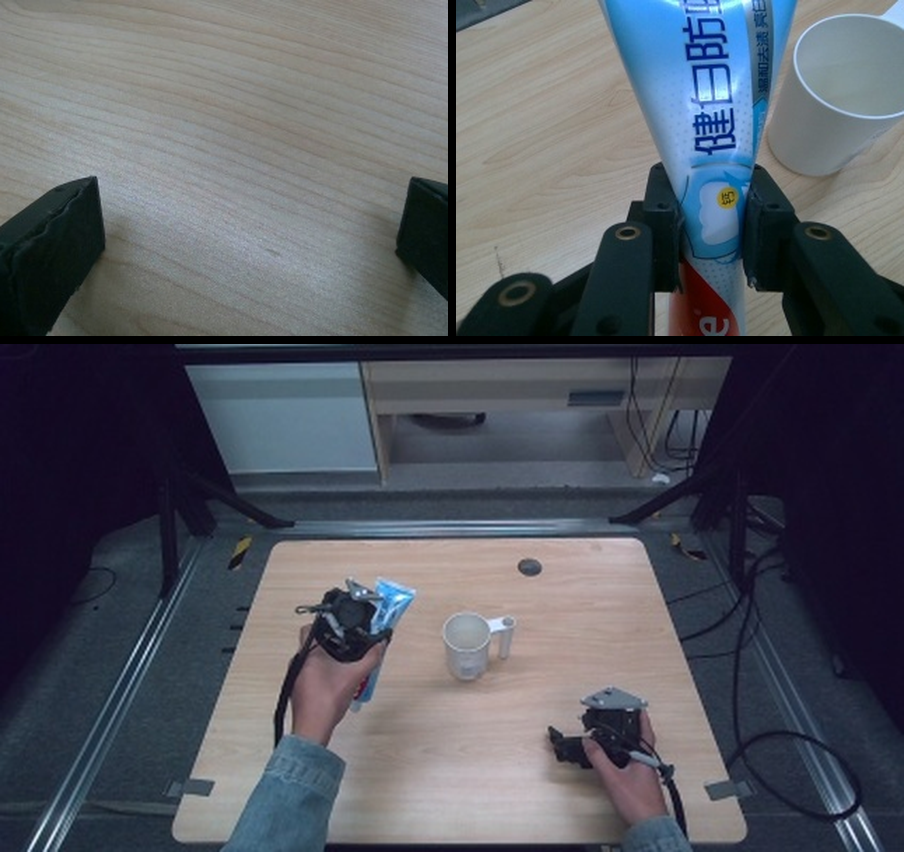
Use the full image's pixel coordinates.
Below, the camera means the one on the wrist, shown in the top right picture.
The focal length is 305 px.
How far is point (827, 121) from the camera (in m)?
0.172
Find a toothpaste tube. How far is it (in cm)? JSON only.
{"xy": [707, 105], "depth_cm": 7.7}
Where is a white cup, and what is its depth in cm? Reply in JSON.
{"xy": [853, 90], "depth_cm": 22.8}
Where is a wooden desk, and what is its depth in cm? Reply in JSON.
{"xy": [518, 140], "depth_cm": 28.3}
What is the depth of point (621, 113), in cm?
28.6
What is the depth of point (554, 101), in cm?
29.8
